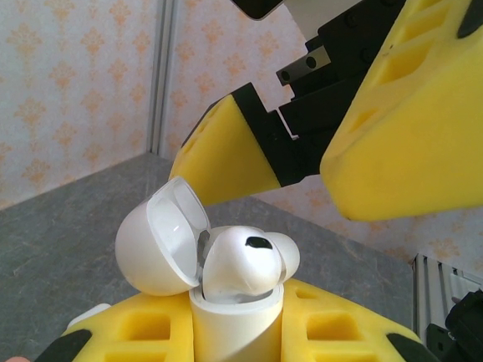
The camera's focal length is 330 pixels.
the small white bent-stem plastic earbud at pixel column 249, row 260 physical width: 1.5 centimeters
the small white bent-stem plastic earbud at pixel column 249, row 260 depth (from camera): 6.4 centimeters
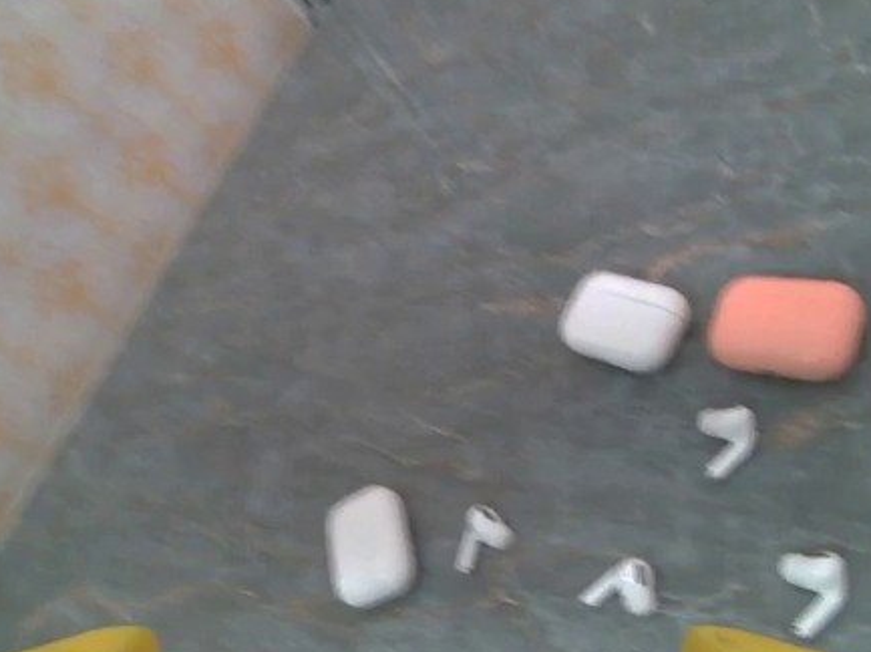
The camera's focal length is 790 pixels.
the small white case at pixel column 620, row 320 physical width: 5.9 centimeters
the white earbud at pixel column 813, row 572 depth (from camera): 29.2 centimeters
